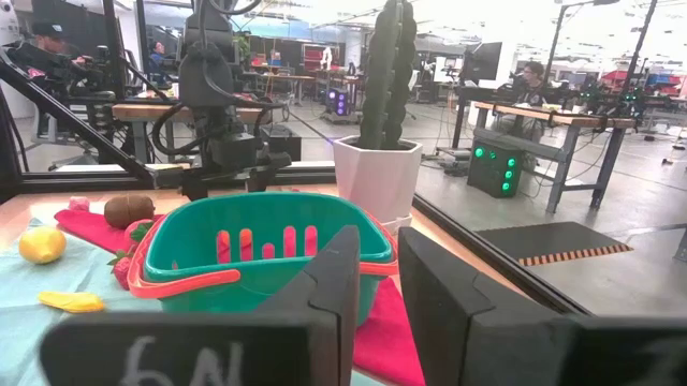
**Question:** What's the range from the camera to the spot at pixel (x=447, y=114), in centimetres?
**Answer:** 442 centimetres

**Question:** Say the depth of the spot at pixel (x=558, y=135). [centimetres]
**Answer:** 323 centimetres

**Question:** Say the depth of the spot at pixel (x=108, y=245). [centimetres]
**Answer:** 47 centimetres

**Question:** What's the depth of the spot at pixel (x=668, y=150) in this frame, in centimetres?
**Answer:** 486 centimetres

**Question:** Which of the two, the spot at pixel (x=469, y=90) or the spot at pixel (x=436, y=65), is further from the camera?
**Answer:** the spot at pixel (x=436, y=65)

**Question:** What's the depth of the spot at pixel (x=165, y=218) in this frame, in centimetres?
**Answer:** 36 centimetres

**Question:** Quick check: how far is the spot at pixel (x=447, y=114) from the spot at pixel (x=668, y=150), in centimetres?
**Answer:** 336 centimetres

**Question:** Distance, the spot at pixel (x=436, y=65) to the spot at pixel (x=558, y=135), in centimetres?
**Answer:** 182 centimetres

